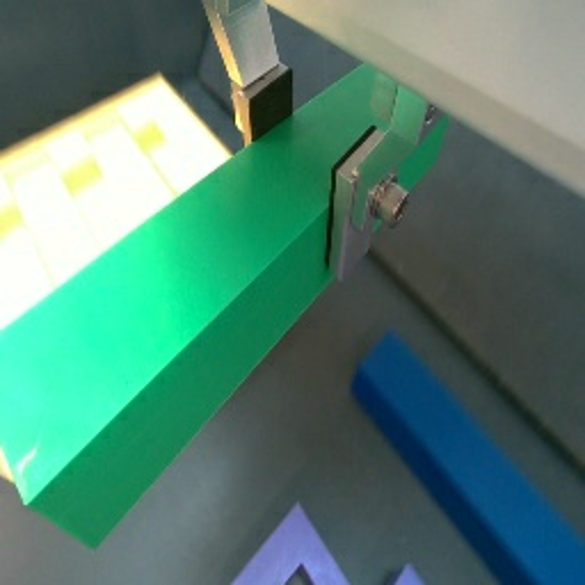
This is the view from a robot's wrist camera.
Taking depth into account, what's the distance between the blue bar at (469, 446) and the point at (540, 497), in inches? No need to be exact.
2 in
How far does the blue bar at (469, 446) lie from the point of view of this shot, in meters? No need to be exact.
0.24 m
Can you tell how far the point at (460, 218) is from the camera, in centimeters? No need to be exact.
31 cm
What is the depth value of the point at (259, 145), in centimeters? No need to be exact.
15 cm
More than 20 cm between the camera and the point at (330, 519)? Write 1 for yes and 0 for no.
1
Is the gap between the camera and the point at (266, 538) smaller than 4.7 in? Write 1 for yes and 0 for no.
0
